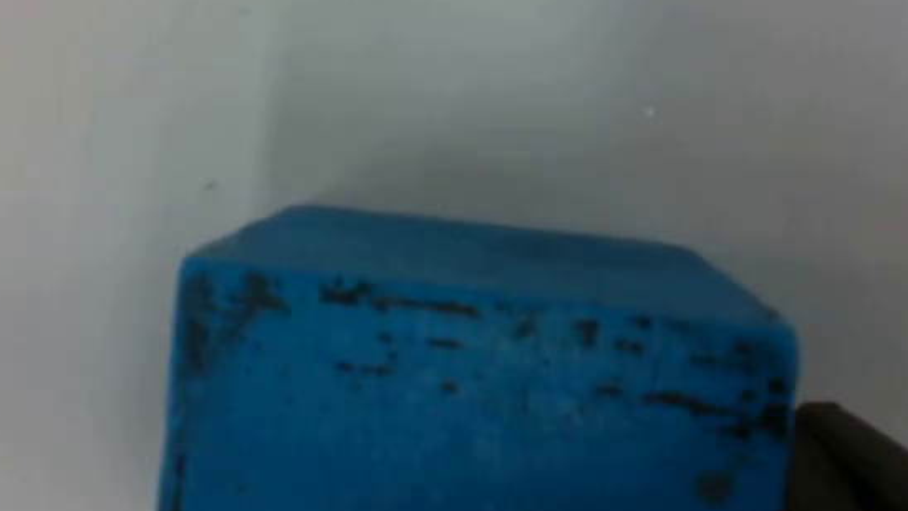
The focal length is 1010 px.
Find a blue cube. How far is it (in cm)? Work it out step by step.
Pixel: (433, 397)
Edges: (171, 391), (792, 391)
Apparent size = 792 - 171 = 621 px
Physical size ≈ 5.2 cm
Distance from the camera = focal length * physical size / apparent size = 1010 * 5.2 / 621 = 8.5 cm
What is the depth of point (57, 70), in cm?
13.3
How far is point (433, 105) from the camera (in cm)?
12.7
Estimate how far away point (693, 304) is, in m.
0.088
